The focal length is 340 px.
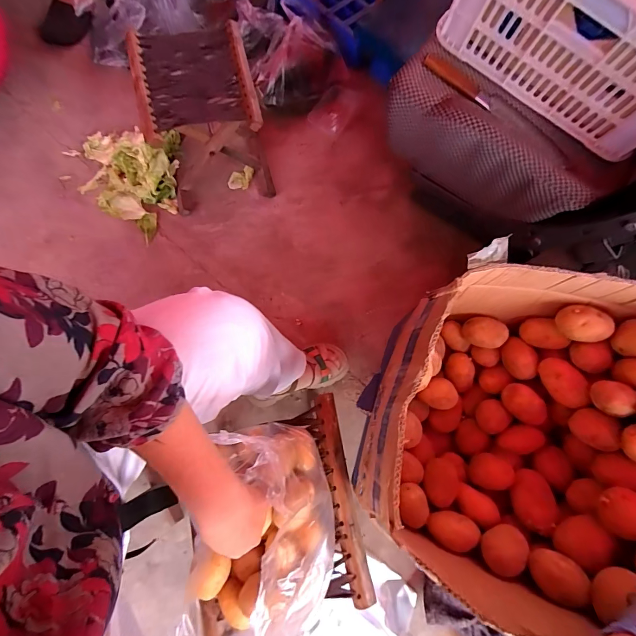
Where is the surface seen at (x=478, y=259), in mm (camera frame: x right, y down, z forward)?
(183, -67, 390)

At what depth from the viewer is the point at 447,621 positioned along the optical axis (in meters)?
0.687

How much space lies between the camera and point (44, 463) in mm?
286

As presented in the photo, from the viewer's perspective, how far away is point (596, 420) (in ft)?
1.458

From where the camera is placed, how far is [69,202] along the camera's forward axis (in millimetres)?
1076

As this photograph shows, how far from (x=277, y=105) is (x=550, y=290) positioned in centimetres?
111.0

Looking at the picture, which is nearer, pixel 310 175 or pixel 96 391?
pixel 96 391

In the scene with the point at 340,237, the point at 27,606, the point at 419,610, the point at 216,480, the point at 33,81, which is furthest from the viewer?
the point at 33,81

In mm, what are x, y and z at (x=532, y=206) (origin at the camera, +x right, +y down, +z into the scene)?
(383, -200, 611)

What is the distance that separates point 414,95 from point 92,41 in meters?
1.462

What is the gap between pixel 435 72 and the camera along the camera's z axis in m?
0.609

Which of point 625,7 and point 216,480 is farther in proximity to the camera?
point 625,7

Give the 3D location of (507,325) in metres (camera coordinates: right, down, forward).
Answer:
(0.292, 0.011, 0.529)

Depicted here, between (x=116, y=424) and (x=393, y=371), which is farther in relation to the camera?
(x=393, y=371)

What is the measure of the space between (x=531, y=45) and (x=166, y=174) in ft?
3.103

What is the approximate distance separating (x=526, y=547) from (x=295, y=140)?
1.256 meters

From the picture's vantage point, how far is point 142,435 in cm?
32.9

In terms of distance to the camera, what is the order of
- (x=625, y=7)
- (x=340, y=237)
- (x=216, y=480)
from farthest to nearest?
(x=340, y=237)
(x=625, y=7)
(x=216, y=480)

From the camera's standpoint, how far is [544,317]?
0.498m

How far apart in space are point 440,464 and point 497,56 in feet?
2.188

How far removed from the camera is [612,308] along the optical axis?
45.2cm

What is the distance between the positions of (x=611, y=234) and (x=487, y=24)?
0.388 metres

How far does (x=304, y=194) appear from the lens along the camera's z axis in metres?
1.098
